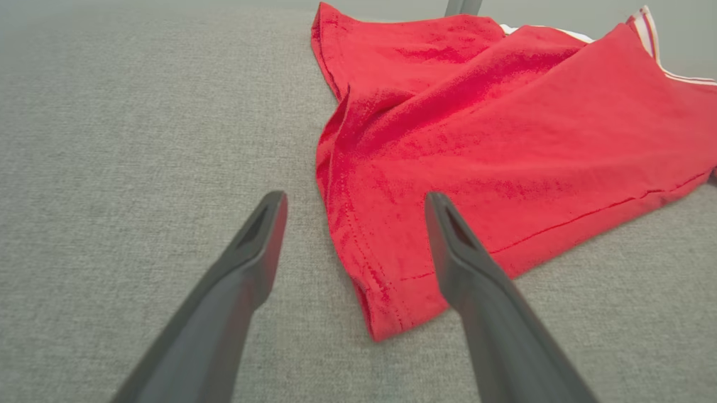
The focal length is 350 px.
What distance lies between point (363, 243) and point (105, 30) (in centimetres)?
31.9

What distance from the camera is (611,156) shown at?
0.757ft

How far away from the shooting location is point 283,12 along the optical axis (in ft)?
1.204

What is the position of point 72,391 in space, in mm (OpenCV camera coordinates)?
(-104, 69, 120)

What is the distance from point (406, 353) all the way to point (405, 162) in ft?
0.339

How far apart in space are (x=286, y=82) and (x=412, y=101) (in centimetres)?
10.0

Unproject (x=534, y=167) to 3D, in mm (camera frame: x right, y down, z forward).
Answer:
(105, -20, 208)

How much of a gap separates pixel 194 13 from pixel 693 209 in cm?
45.2

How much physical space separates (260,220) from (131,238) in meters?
0.104

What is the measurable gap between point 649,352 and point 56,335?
0.836 feet

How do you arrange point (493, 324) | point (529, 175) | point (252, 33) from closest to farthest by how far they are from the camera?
point (493, 324) < point (529, 175) < point (252, 33)

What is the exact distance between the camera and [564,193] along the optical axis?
7.93 inches

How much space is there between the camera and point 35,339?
0.413 feet

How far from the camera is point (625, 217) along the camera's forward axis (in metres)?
0.201

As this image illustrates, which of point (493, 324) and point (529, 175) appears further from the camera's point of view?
point (529, 175)

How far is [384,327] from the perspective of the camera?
143mm

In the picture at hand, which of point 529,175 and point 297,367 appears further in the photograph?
point 529,175

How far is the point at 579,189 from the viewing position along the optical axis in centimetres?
20.4

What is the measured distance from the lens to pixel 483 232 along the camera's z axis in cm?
18.0

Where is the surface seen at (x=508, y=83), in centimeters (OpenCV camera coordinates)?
(12.0, -9.5, 27.6)

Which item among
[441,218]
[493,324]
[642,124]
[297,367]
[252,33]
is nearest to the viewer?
[493,324]

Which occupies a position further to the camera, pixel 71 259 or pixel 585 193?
pixel 585 193

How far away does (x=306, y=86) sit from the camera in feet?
0.828
